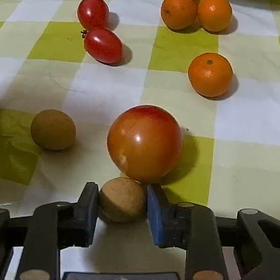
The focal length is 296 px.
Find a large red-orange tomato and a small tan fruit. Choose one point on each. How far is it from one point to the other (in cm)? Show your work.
Large red-orange tomato: at (145, 142), depth ≈ 15.5 cm
Small tan fruit: at (122, 199), depth ≈ 14.3 cm
Difference in the image plane ≈ 3.0 cm
Depth difference = 15.5 − 14.3 = 1.2 cm
Distance = √(difference in the image plane² + depth difference²) = √(3.0² + 1.2²) = 3.2 cm
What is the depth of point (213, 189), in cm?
16.9
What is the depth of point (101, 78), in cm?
23.4
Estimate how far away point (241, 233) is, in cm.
8.3
